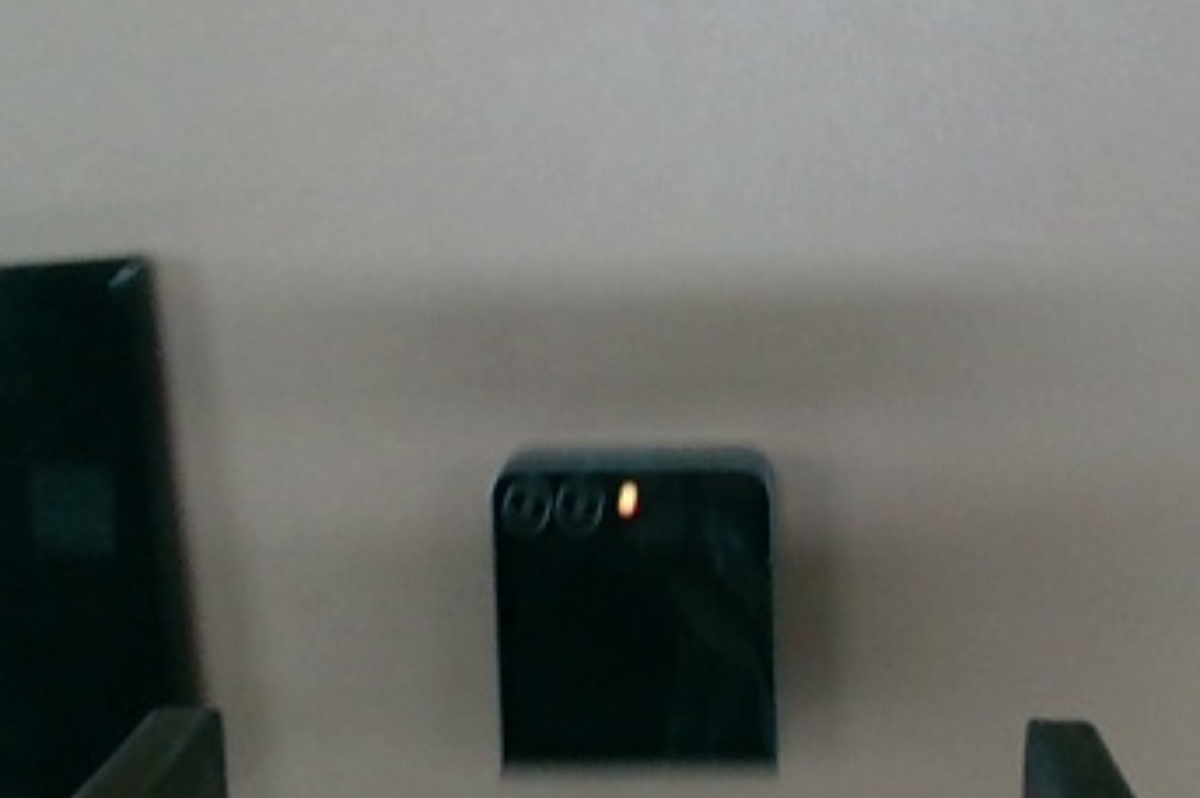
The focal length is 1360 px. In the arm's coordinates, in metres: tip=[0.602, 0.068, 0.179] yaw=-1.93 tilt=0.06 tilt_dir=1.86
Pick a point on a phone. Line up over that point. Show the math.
Phone: pixel (22, 369)
Going straight down, the gripper lands at: (708, 387)
Offset right in the picture ≈ -0.177 m
Offset up in the picture ≈ 0.010 m
Picture right, in the arm's axes = (cos(yaw), sin(yaw)) = (cos(-1.93), sin(-1.93)) = (-0.352, -0.936)
Picture up, in the arm's axes = (-sin(yaw), cos(yaw)) = (0.936, -0.352)
Move = offset right × picture right + offset up × picture up = -0.177 × (-0.352, -0.936) + 0.010 × (0.936, -0.352) = (0.072, 0.162) m
Goal = tip + move = (0.602, 0.068) + (0.072, 0.162) = (0.674, 0.230) m
Length of the move = √(0.072² + 0.162²) = 0.177 m
Lined up before moving (within 0.02 m)? 0.177 ≥ 0.02, so no
